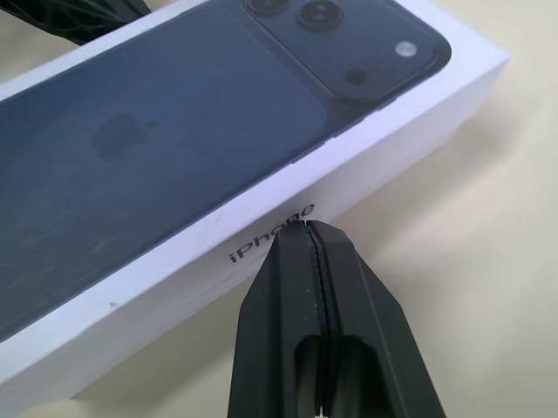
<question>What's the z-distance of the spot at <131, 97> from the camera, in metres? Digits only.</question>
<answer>0.103</answer>
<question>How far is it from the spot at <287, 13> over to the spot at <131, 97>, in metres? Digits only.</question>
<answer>0.057</answer>
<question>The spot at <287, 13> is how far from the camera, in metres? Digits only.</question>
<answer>0.111</answer>
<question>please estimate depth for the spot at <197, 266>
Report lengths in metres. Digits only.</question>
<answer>0.084</answer>
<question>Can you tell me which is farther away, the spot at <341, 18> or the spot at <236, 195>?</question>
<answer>spot at <341, 18></answer>
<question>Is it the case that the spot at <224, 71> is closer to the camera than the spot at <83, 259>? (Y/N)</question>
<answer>N</answer>
